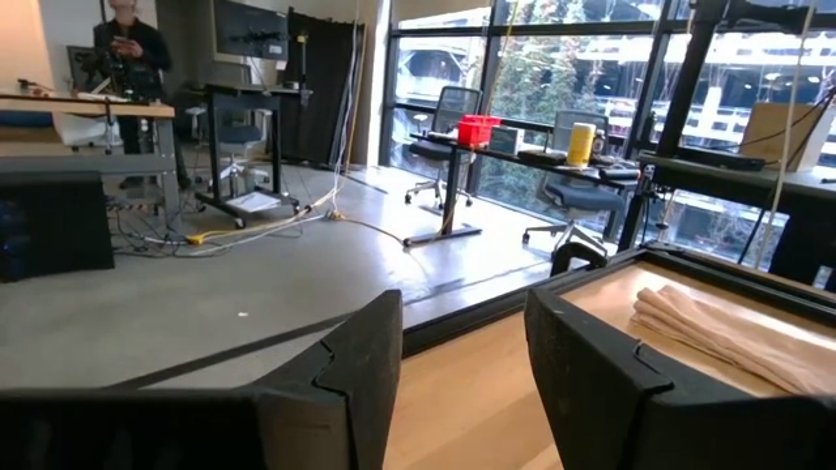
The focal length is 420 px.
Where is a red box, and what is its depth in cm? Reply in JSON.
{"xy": [477, 128], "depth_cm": 257.6}
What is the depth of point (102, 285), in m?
2.066
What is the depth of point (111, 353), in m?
1.595
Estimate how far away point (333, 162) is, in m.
4.832
